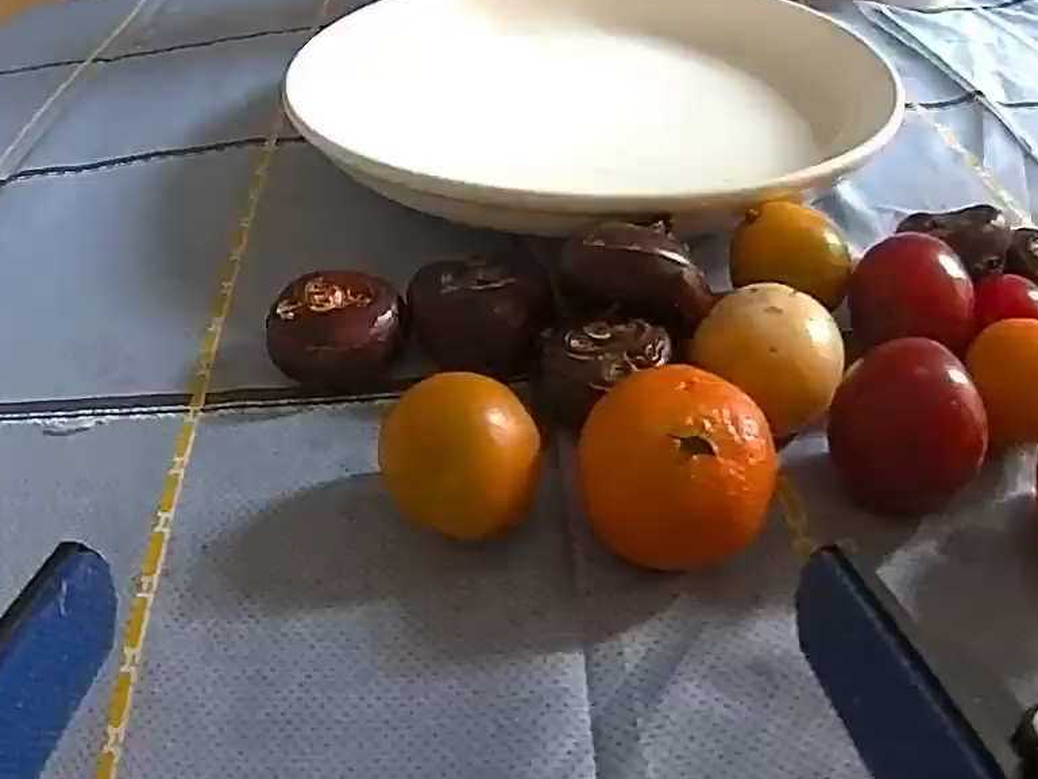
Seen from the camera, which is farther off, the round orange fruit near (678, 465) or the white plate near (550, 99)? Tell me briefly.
The white plate is the farther one.

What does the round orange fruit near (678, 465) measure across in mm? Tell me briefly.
42 millimeters or so.

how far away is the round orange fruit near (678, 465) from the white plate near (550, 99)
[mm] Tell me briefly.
roughly 236 millimeters

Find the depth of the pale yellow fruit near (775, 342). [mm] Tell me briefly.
The pale yellow fruit near (775, 342) sits about 192 millimeters away.

